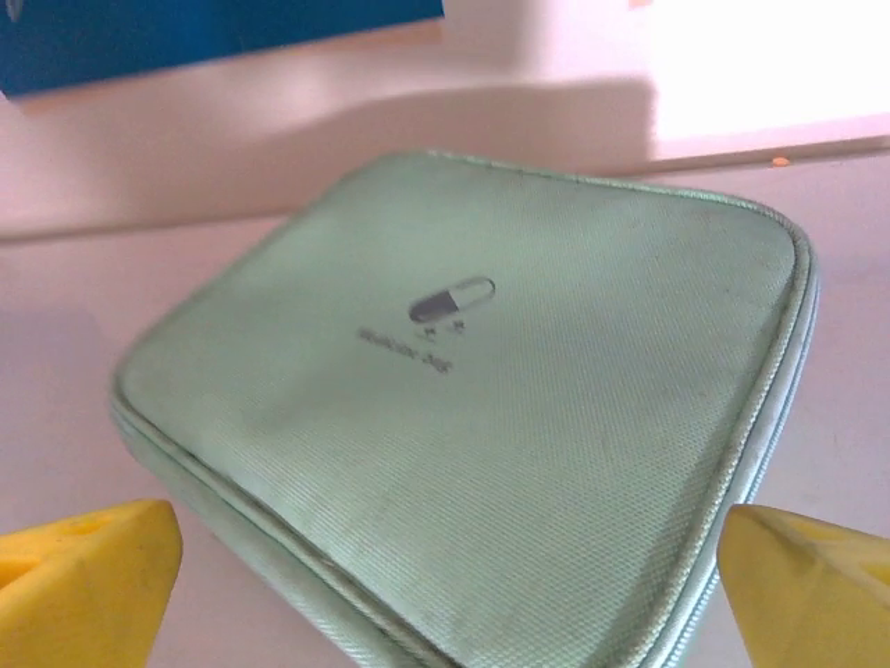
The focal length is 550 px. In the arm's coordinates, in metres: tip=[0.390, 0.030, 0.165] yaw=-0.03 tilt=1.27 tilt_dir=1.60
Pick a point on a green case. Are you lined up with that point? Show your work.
Green case: at (477, 404)
Spot straight below the gripper: (500, 645)
Gap right in the image ≈ -0.003 m
Gap up in the image ≈ 0.076 m
Image right, in the arm's axes = (cos(yaw), sin(yaw)) = (cos(-0.03), sin(-0.03)) = (1.000, -0.030)
Image up, in the arm's axes = (-sin(yaw), cos(yaw)) = (0.030, 1.000)
Move = gap right × image right + gap up × image up = -0.003 × (1.000, -0.030) + 0.076 × (0.030, 1.000) = (-0.001, 0.076) m
New position = tip + move = (0.390, 0.030) + (-0.001, 0.076) = (0.389, 0.106) m
Length of the move = √((-0.001)² + 0.076²) = 0.076 m
Lined up (within 0.02 m)? 0.076 ≥ 0.02, so no
